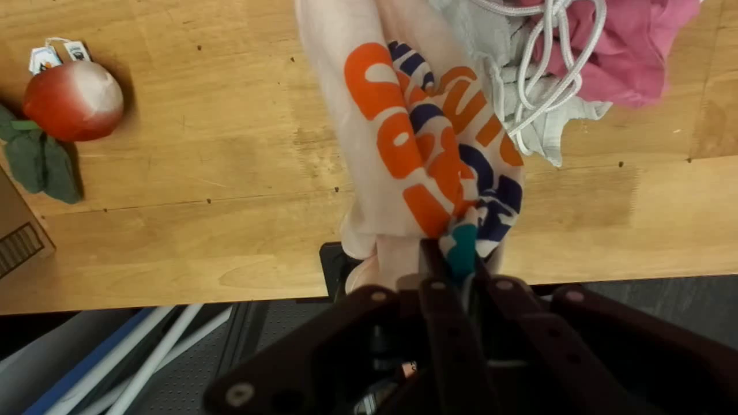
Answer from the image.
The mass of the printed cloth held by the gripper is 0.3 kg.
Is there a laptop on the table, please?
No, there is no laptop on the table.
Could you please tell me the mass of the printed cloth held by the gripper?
The printed cloth has a mass of 0.3 kg.
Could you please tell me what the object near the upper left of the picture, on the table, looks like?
It is a rounded red and white object with small tags attached to it.
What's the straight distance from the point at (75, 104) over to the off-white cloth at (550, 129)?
43.8 centimeters
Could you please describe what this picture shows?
A dark gripper is holding a pale cloth printed with orange and purple lettering over a wooden table, with other fabrics, a white cord and a rounded red and white object nearby.
